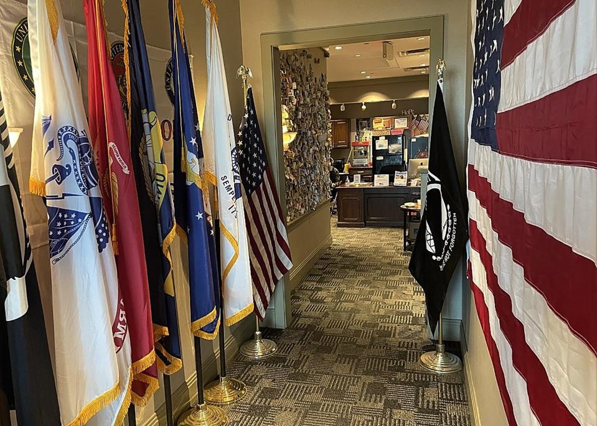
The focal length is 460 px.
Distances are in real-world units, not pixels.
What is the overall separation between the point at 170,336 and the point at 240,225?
74 cm

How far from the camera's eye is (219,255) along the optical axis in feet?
8.71

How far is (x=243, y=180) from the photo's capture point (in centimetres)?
320

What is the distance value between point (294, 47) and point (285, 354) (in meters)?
2.36

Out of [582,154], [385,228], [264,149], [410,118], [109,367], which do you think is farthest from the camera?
[410,118]

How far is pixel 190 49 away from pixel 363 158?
935cm

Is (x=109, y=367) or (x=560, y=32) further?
(x=109, y=367)

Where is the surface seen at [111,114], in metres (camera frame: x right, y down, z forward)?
(-0.69, -0.37, 1.69)

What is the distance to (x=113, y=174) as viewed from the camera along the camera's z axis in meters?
1.70

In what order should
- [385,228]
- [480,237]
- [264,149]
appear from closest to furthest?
[480,237]
[264,149]
[385,228]

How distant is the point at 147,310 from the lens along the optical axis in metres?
1.78

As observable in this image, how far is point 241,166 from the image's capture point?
315 centimetres

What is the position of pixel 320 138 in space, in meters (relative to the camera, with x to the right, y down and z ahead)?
(0.30, -0.99, 6.09)

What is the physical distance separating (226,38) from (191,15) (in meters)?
0.52

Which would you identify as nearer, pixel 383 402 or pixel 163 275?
pixel 163 275

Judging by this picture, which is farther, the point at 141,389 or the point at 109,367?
the point at 141,389

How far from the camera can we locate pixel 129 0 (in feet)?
6.19

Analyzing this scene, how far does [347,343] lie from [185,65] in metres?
2.41

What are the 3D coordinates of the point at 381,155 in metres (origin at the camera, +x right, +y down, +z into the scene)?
(1.73, -1.20, 9.48)

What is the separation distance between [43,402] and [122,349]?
331mm

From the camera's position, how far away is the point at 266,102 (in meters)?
3.58

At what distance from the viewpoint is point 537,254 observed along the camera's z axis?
90 cm

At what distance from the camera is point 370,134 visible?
11750 mm
